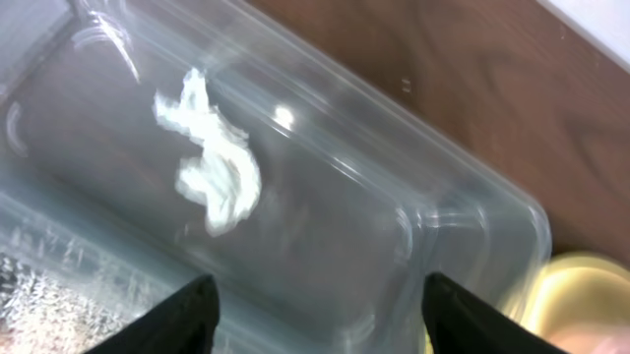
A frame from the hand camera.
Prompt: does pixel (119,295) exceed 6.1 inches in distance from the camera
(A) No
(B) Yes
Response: B

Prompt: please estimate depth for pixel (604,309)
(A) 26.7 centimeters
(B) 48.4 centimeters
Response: A

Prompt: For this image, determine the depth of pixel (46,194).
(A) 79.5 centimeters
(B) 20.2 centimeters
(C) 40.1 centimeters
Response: B

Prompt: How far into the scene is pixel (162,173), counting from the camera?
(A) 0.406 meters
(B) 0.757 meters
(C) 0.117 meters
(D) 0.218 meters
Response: D

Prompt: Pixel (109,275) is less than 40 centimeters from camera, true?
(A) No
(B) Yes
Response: B

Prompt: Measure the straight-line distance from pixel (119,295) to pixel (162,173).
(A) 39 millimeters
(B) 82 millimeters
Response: B

